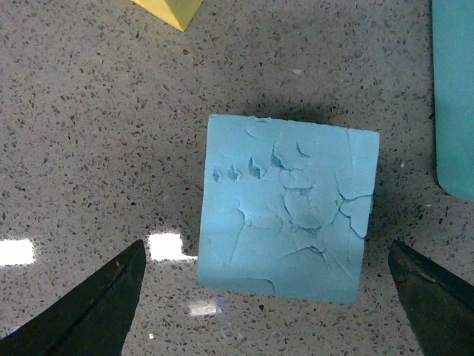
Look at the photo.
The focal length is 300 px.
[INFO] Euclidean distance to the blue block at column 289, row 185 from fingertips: 0.9 in
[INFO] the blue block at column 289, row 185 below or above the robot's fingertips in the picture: above
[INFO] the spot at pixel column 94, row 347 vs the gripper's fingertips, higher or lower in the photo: lower
